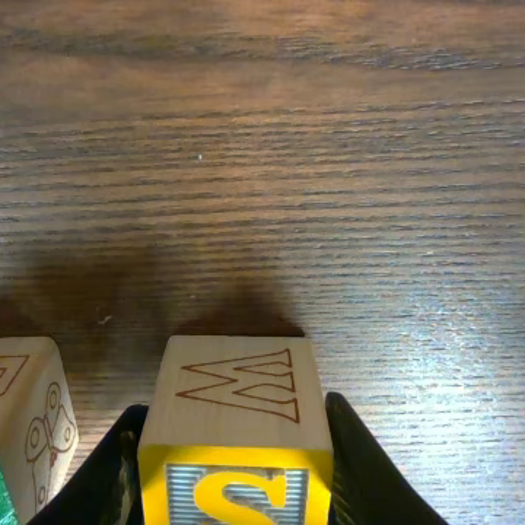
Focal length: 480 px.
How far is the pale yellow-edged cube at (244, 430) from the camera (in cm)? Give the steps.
Actual span ≈ 2.9 cm
Endpoints: (143, 430), (328, 430)
Span in the image = 328 - 143 = 185 px
Distance from the camera = focal length · actual span / span in the image = 480 · 2.9 / 185 = 7.5 cm
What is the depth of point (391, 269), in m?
0.09
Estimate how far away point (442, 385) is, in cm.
10.5
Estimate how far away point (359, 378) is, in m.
0.10
